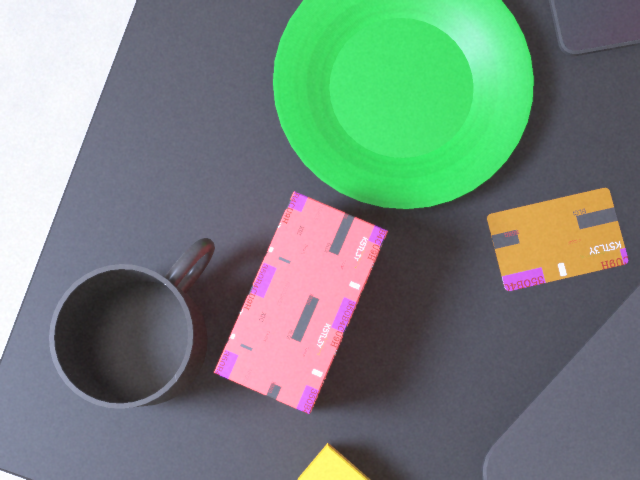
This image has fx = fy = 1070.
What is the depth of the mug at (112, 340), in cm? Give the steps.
Real size ≈ 9.7 cm
Opposite edges: (52, 358), (201, 315)
Size in pixels = √((201 - 52)² + (358 - 315)²) = 155 px
Distance = focal length · real size / size in pixels = 1070 · 9.7 / 155 = 67.0 cm
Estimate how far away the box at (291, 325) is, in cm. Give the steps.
Real size ≈ 12.0 cm
Opposite edges: (262, 393), (341, 211)
Size in pixels = √((341 - 262)² + (393 - 211)²) = 198 px
Distance = focal length · real size / size in pixels = 1070 · 12.0 / 198 = 64.8 cm
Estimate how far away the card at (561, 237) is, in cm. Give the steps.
Real size ≈ 8.6 cm
Opposite edges: (496, 253), (618, 225)
Size in pixels = √((618 - 496)² + (253 - 225)²) = 125 px
Distance = focal length · real size / size in pixels = 1070 · 8.6 / 125 = 73.6 cm
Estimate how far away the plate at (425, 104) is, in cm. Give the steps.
Real size ≈ 17.2 cm
Opposite edges: (275, 104), (531, 104)
Size in pixels = 531 - 275 = 256 px
Distance = focal length · real size / size in pixels = 1070 · 17.2 / 256 = 71.9 cm
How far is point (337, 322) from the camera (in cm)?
64.5
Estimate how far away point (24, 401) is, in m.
0.715
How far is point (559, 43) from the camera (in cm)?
74.2
